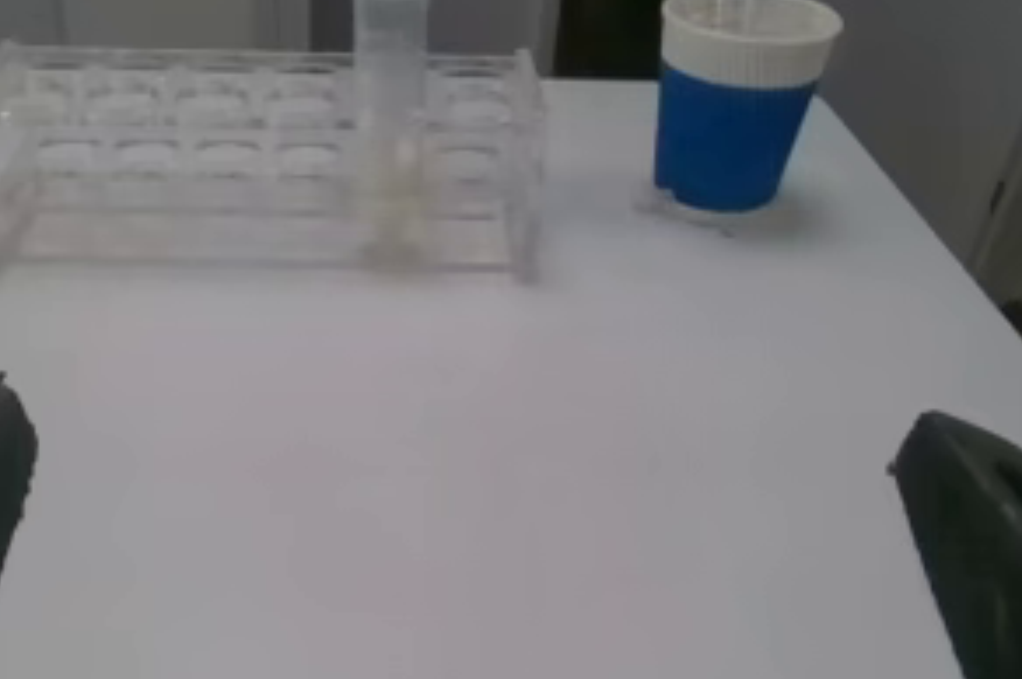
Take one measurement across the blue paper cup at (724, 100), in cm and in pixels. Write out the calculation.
Physical span ≈ 6.5 cm
Endpoints: (658, 97), (808, 104)
Apparent span = sqrt((808 - 658)^2 + (104 - 97)^2) = 150 px
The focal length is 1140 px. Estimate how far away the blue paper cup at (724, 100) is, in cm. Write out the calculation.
Depth = focal length * physical span / apparent span = 1140 * 6.5 / 150 = 49.4 cm
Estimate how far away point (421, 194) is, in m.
0.49
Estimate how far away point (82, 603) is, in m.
0.34
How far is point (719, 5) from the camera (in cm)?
51.7
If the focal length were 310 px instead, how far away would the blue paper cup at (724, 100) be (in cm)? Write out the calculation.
Depth = focal length * physical span / apparent span = 310 * 6.5 / 150 = 13.4 cm
